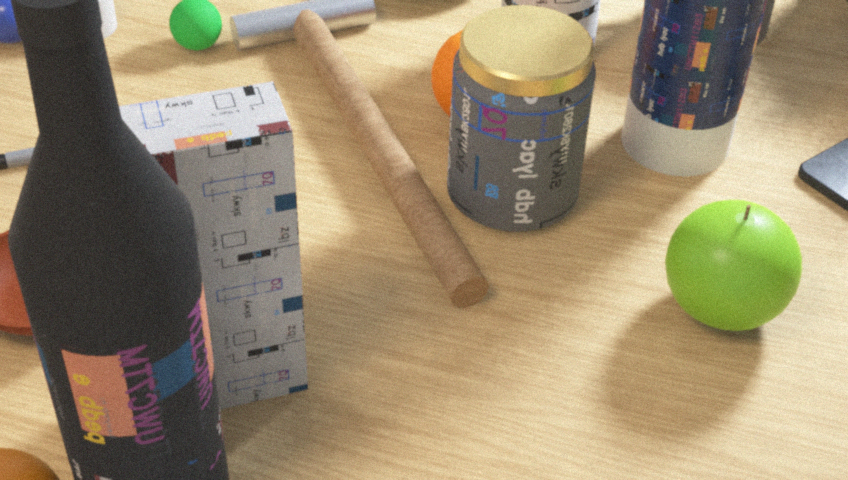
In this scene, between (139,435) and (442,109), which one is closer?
(139,435)

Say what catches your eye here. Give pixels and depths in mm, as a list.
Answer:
- ball (195, 24): 905 mm
- hammer (368, 129): 828 mm

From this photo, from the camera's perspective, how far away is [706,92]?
78.9cm

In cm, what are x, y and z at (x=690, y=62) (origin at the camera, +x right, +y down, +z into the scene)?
(17.0, -11.3, 77.5)

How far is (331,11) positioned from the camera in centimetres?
93.8

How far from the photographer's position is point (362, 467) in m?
0.650

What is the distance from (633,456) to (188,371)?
25.5 cm

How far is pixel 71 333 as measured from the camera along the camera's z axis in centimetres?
50.1

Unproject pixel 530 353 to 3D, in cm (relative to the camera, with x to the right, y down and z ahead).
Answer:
(6.2, 6.7, 71.4)

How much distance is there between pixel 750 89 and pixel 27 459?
0.589 meters

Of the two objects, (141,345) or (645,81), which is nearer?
(141,345)

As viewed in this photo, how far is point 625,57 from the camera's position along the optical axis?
94.2 centimetres

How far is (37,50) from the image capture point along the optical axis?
43.5cm

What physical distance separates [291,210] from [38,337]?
0.450ft

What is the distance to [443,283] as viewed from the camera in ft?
2.409

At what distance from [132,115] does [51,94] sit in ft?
0.399

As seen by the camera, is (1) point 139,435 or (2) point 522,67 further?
(2) point 522,67

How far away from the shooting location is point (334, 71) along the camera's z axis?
876 mm
